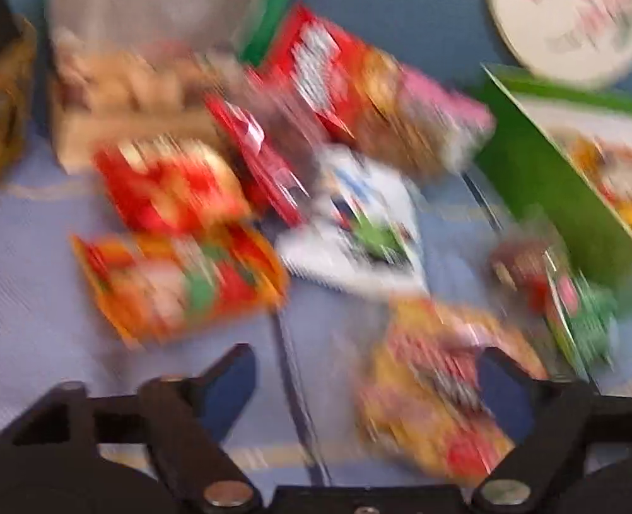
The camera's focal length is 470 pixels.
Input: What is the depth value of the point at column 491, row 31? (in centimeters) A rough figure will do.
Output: About 34 centimeters
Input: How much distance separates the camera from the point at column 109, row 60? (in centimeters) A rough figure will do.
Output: About 24 centimeters
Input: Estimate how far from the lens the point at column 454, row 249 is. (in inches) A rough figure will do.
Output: About 11 inches
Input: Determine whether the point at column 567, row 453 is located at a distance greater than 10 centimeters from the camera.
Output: No
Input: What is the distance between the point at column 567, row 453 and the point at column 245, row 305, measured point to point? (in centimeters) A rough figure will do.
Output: About 16 centimeters
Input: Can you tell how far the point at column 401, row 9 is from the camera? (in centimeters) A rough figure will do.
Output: About 32 centimeters
